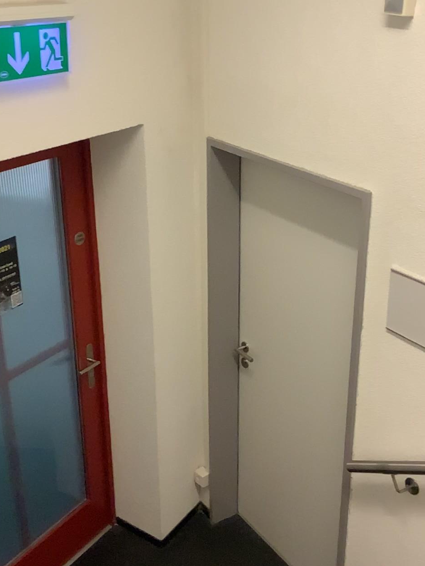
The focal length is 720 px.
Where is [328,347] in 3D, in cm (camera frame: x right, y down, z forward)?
(46, 26, 286)

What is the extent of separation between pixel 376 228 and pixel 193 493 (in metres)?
2.09

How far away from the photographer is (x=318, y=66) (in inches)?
91.8

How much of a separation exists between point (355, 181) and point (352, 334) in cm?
64

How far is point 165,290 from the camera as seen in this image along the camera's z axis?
3.18 m

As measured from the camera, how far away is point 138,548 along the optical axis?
12.0ft

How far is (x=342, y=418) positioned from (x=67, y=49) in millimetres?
1703

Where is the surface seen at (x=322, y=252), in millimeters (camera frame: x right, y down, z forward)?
(419, -115, 2746)

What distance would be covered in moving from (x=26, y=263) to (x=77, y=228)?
0.39m

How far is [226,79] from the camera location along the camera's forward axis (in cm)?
278

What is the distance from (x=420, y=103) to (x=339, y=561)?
181 cm

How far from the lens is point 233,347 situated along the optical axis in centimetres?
349

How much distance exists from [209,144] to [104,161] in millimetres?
450

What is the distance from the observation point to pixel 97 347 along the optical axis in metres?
3.37

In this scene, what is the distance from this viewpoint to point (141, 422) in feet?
11.1

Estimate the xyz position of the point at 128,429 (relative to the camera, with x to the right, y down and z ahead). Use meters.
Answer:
(-0.40, 0.69, 3.46)

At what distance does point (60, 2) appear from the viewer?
2293 millimetres

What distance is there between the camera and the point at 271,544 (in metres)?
3.61
